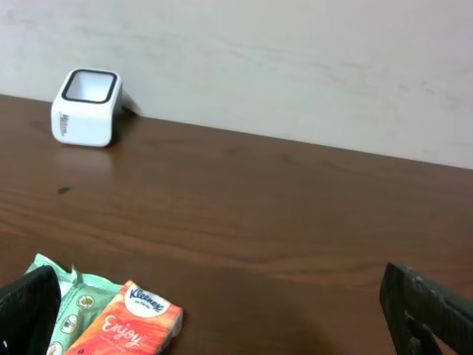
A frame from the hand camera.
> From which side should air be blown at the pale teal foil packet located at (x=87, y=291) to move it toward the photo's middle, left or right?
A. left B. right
A
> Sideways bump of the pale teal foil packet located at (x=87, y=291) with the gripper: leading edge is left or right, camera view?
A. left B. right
A
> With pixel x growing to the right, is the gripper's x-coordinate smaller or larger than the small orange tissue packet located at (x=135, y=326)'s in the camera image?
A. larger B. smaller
A
